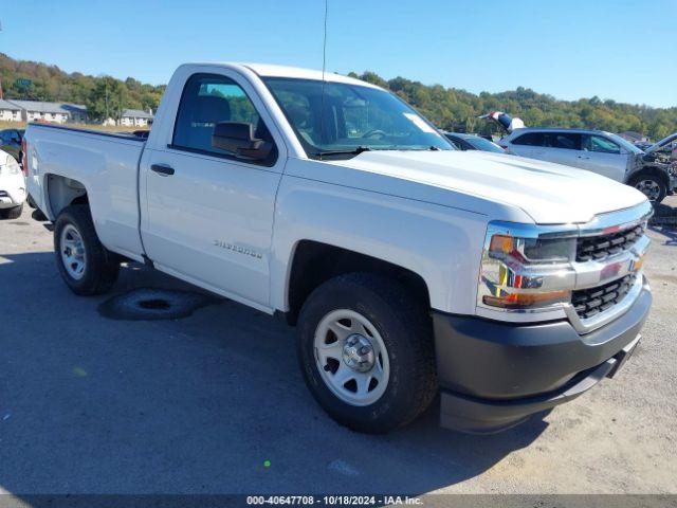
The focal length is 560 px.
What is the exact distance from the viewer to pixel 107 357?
4.05 m

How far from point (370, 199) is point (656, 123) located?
283ft

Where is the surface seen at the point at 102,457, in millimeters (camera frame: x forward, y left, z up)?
(2869, 1213, -1045)

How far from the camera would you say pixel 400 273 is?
3035 millimetres

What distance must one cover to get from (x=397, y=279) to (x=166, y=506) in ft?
5.14

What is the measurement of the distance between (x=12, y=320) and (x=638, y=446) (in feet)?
15.6

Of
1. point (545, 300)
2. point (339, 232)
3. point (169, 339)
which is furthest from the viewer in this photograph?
point (169, 339)

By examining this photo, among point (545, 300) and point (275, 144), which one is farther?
point (275, 144)

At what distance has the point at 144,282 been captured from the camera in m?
5.89

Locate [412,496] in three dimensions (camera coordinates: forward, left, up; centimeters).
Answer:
(270, -36, -117)

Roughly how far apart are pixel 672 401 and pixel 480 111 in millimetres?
29915

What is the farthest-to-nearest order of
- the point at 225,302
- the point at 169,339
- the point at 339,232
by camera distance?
the point at 225,302 > the point at 169,339 > the point at 339,232

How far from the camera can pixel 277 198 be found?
329cm

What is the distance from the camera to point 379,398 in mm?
3018

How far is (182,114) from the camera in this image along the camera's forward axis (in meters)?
4.17

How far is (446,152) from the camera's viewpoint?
3879mm

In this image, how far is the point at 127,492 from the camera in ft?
8.61

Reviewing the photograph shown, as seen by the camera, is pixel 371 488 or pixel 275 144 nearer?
pixel 371 488

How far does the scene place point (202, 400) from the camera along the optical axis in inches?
137

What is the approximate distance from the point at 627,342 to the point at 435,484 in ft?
4.22

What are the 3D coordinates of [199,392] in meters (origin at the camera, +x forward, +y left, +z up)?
(3.60, 0.89, -0.89)

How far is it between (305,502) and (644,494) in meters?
1.69

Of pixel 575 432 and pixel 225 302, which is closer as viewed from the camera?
pixel 575 432
